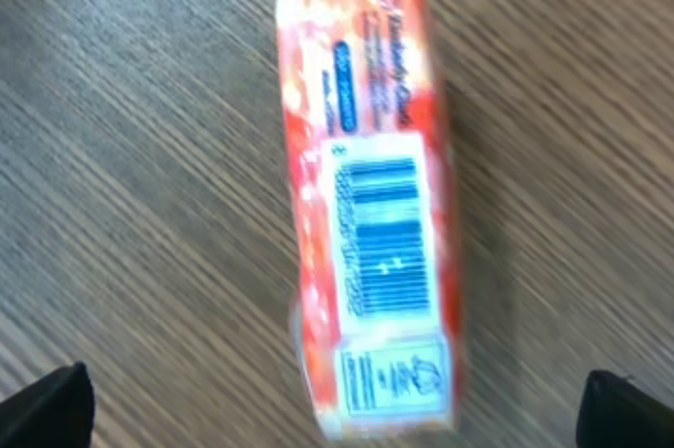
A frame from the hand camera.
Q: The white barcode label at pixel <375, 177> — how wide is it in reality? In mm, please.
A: 16 mm
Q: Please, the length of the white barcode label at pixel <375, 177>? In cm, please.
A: 3.0 cm
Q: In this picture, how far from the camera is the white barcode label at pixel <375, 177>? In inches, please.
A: 3.8 in
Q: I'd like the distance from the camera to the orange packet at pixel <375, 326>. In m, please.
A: 0.097 m
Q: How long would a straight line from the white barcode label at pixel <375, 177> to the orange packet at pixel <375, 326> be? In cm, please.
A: 2.4 cm
